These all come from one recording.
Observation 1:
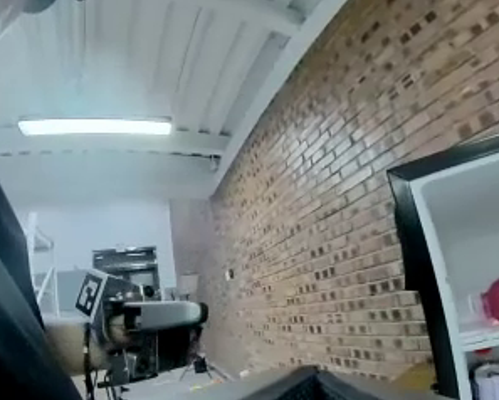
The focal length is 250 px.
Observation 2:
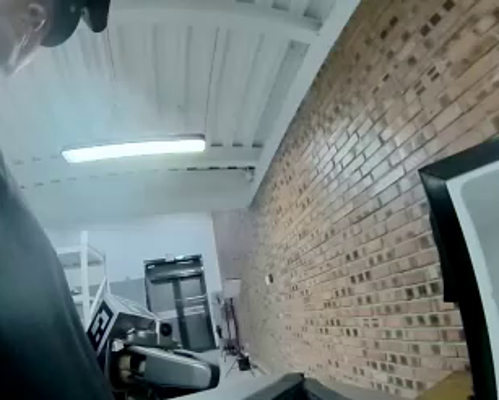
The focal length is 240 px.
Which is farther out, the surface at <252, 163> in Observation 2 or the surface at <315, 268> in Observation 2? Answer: surface at <252, 163> in Observation 2
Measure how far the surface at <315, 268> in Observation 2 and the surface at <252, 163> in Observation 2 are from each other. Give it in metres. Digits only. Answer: 1.69
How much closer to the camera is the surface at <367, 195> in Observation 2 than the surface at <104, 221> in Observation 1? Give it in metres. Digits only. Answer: 4.35
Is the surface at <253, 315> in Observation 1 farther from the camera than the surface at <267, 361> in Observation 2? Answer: No.
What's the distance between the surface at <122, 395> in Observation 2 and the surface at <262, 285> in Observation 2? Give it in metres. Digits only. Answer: 2.87
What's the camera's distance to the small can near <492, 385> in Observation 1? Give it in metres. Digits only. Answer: 0.18
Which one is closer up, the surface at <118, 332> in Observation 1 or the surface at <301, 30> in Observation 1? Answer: surface at <118, 332> in Observation 1
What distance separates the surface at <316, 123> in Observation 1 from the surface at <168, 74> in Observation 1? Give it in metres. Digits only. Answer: 1.46
